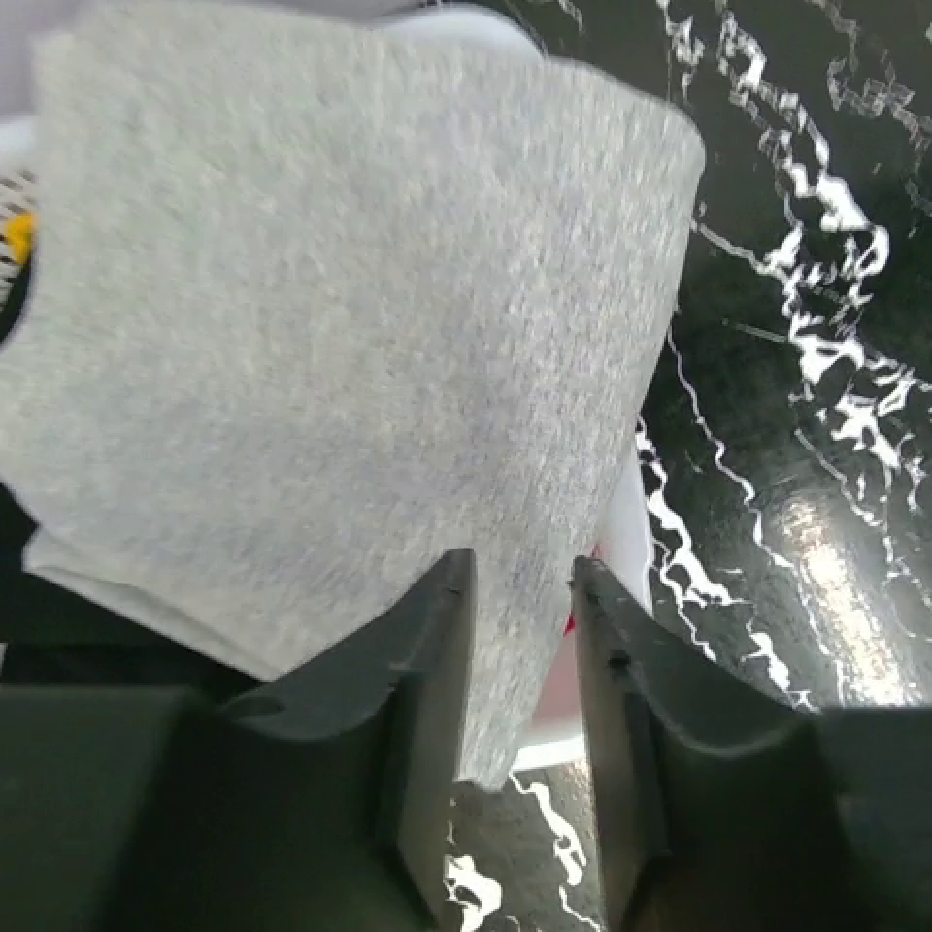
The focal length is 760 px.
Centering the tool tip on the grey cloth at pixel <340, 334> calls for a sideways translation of 61mm left.
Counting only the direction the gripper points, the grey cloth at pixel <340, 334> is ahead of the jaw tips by 112mm.
